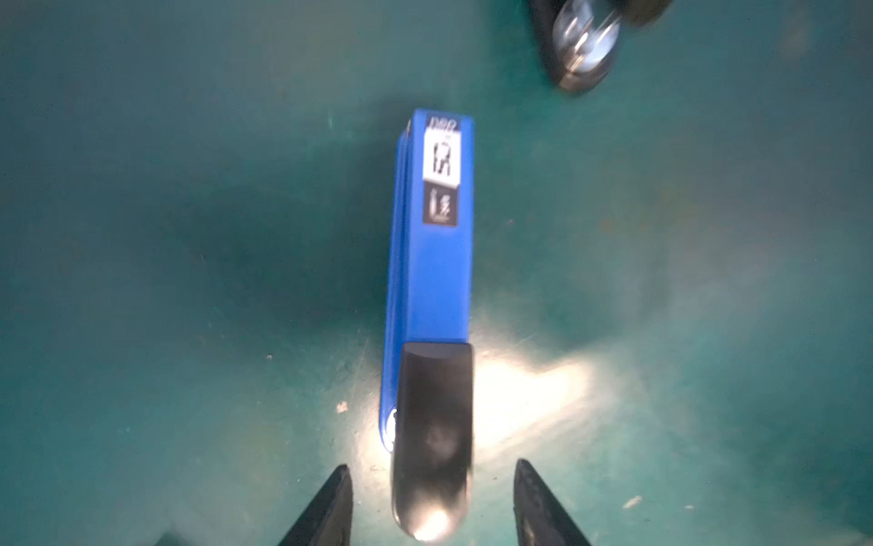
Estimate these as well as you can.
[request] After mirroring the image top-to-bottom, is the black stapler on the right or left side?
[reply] right
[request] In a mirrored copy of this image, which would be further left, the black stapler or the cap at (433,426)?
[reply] the black stapler
